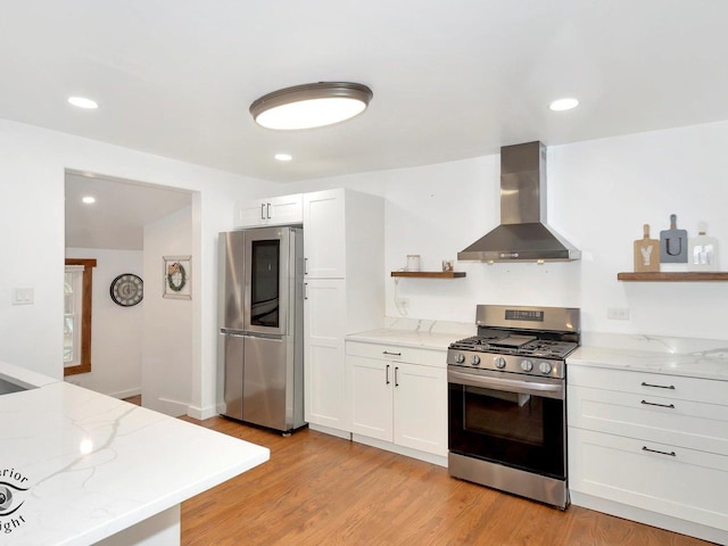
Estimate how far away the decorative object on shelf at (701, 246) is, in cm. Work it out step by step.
Endpoints: (703, 221), (703, 270)
Actual size ≈ 31.1 cm
Apparent size = 270 - 221 = 49 px
Focal length ≈ 440 px
Depth = focal length × actual size / apparent size = 440 × 31.1 / 49 = 279.3 cm
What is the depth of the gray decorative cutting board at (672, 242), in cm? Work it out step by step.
Endpoints: (673, 213), (673, 264)
Actual size ≈ 33.1 cm
Apparent size = 264 - 213 = 51 px
Depth = focal length × actual size / apparent size = 440 × 33.1 / 51 = 285.6 cm
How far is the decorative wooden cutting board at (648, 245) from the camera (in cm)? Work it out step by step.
Endpoints: (646, 223), (647, 272)
Actual size ≈ 32.3 cm
Apparent size = √((647 - 646)² + (272 - 223)²) = 49 px
Depth = focal length × actual size / apparent size = 440 × 32.3 / 49 = 290.0 cm
